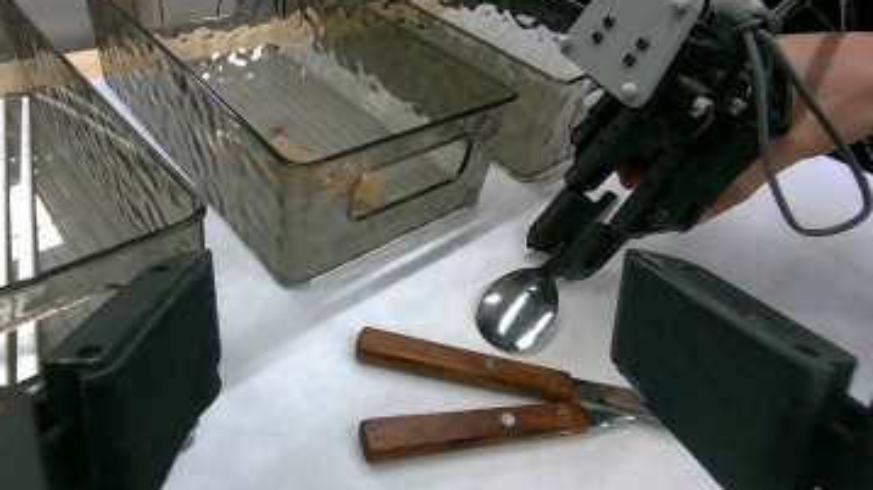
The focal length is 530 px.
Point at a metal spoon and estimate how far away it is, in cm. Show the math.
Pixel: (518, 308)
Opposite edges: (479, 308), (557, 308)
Apparent span = 557 - 479 = 78 px
True span ≈ 4.1 cm
Depth = focal length × true span / apparent span = 530 × 4.1 / 78 = 27.9 cm
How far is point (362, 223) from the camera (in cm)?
27.2
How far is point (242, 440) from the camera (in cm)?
20.9
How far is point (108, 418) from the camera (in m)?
0.061
